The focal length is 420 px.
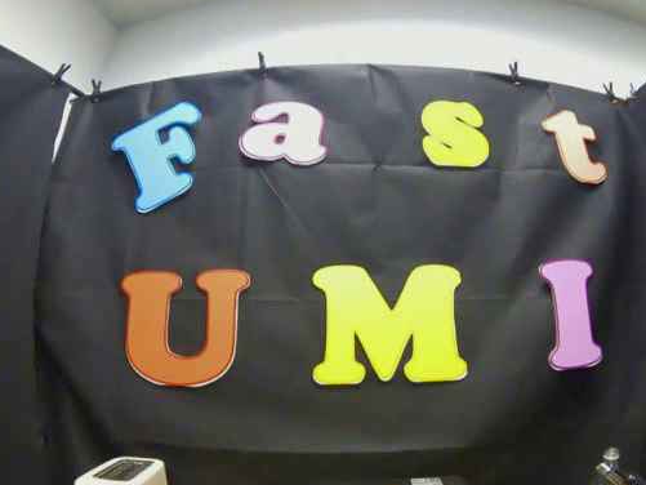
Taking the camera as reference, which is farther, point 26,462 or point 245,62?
point 245,62

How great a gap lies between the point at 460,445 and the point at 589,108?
115.4 centimetres

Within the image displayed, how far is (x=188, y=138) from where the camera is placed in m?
1.022

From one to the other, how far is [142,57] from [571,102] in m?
1.513

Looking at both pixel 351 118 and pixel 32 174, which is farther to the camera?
pixel 351 118

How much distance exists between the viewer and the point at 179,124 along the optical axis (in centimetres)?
104.1

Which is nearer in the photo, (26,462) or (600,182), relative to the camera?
(26,462)

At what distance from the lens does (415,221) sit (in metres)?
0.935

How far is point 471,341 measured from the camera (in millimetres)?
796

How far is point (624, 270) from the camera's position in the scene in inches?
32.70

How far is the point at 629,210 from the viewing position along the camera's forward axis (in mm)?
878

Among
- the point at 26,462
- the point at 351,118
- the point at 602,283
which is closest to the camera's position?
the point at 26,462

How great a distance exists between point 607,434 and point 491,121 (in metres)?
0.956

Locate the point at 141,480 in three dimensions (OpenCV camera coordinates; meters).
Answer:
(-0.285, 0.411, 0.495)

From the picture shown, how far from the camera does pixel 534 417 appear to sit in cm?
72.1

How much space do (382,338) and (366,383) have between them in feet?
0.357

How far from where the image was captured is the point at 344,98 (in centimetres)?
108.1

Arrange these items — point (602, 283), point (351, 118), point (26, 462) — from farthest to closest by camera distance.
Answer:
point (351, 118) → point (602, 283) → point (26, 462)

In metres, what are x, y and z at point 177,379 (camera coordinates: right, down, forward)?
(-0.305, 0.318, 0.775)

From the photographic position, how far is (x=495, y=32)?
1.281 meters

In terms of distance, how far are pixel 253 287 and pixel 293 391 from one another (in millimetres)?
266

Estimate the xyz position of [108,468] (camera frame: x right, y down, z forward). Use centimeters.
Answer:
(-36.4, 41.9, 52.6)

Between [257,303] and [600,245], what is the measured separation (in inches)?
32.91
